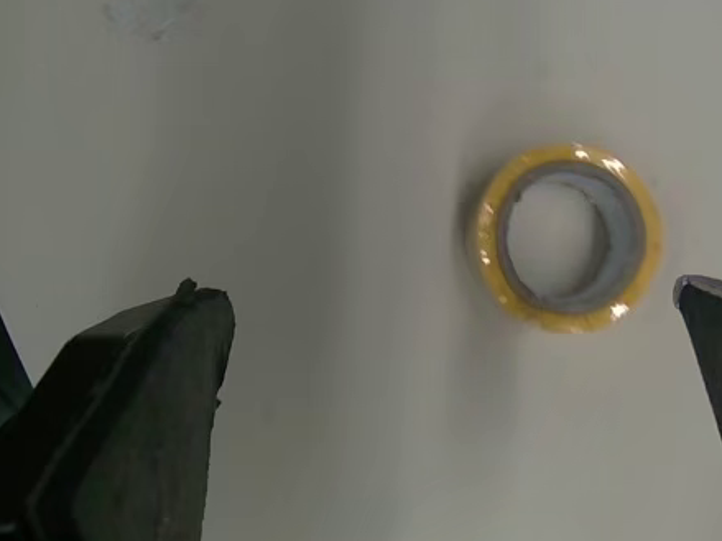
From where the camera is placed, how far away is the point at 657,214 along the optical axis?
0.146 meters

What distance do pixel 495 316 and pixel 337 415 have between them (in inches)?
1.75

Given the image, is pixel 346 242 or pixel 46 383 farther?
pixel 346 242

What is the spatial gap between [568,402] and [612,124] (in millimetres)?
69

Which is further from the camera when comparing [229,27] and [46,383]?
[229,27]

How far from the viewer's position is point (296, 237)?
0.159 m

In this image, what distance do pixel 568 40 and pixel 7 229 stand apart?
5.75 inches

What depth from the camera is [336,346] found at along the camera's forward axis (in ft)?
0.518

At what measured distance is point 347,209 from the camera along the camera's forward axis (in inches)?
6.22

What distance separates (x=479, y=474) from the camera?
156mm

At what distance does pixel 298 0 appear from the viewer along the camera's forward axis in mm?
158

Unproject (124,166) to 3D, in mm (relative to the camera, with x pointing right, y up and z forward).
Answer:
(-58, 26, 162)

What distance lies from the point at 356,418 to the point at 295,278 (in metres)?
0.036

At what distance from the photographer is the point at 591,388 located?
154mm

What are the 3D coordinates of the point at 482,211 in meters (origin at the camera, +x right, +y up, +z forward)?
(0.029, 0.014, 0.152)

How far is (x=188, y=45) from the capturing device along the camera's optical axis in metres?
0.161
